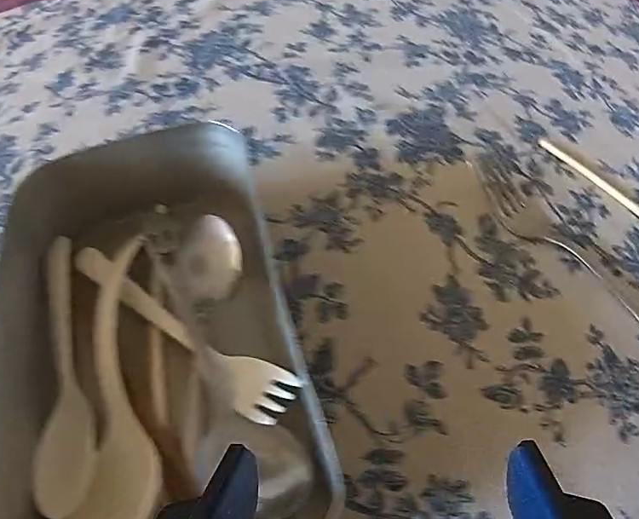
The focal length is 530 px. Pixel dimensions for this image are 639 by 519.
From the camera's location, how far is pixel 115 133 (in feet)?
1.143

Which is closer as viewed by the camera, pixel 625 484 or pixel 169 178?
pixel 625 484

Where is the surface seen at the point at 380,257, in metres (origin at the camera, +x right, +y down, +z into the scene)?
(0.031, -0.001, 0.266)

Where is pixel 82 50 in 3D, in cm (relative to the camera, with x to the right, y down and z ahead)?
(-23.5, -20.7, 44.7)

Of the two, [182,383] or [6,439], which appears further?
[182,383]

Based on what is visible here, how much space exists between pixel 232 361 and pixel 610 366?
178 mm

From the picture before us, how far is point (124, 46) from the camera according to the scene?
1.454 ft

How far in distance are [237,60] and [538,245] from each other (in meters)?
0.280

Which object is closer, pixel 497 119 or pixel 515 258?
pixel 515 258

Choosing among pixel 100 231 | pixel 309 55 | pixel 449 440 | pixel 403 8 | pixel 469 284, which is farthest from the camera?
pixel 403 8

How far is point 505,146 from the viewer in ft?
1.076

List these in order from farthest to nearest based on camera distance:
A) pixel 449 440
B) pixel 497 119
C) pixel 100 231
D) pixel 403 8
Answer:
1. pixel 403 8
2. pixel 497 119
3. pixel 100 231
4. pixel 449 440

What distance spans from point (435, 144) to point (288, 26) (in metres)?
0.211

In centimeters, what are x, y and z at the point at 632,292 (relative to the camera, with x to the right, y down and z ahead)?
(16.9, 1.5, 24.9)

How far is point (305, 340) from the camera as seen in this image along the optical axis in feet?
0.773

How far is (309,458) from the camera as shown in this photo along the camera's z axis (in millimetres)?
197

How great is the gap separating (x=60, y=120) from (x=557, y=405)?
38.8 cm

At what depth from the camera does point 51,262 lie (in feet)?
0.830

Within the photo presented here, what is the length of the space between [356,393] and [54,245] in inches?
7.02

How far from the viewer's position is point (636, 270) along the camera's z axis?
0.259 meters

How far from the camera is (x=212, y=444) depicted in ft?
0.657

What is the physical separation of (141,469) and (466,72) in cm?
36.3

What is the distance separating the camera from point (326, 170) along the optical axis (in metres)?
0.310
